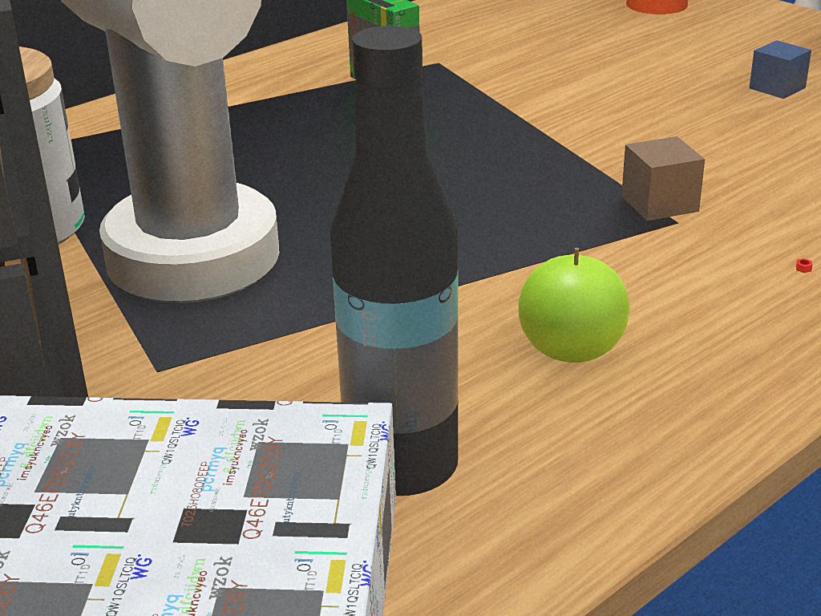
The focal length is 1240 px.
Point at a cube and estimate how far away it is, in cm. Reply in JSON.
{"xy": [779, 69], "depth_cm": 104.3}
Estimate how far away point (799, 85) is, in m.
1.062
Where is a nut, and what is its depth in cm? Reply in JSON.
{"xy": [803, 265], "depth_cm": 80.5}
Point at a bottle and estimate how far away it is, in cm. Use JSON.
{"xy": [398, 265], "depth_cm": 55.8}
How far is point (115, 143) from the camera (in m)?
1.003
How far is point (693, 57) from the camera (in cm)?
113.9
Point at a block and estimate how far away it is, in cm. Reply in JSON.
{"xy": [662, 178], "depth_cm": 85.7}
